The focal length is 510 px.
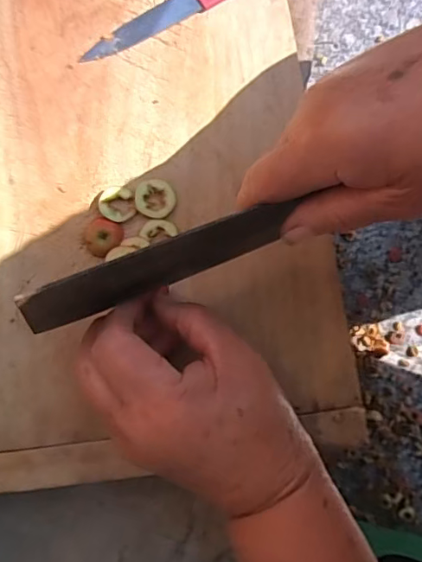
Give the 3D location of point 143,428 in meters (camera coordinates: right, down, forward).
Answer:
(-0.031, 0.066, 0.237)

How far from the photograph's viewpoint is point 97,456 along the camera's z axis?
303mm

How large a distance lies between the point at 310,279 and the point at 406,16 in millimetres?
459

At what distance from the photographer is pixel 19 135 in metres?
0.32

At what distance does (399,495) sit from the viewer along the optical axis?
1.762 feet

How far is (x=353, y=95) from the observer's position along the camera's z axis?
210 millimetres

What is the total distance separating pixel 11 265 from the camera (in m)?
0.31

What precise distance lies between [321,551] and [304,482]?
0.03 m

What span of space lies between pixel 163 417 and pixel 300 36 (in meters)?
0.30

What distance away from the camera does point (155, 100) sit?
1.093ft

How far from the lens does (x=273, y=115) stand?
344 millimetres

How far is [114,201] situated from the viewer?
1.043 feet

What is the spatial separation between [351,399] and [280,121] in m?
0.18

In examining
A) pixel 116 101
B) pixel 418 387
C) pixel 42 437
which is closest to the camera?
pixel 42 437

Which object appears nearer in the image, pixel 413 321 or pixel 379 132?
pixel 379 132

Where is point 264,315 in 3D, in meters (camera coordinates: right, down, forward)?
(0.032, 0.020, 0.324)

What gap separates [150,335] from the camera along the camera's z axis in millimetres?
297

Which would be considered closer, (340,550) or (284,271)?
(340,550)

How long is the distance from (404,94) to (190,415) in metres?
0.16

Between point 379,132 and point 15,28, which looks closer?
point 379,132

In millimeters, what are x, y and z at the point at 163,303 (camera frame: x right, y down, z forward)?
(-27, 12, 285)

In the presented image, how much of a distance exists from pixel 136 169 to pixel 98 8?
11.9 centimetres

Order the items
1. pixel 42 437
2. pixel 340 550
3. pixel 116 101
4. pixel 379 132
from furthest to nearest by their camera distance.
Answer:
1. pixel 116 101
2. pixel 42 437
3. pixel 340 550
4. pixel 379 132
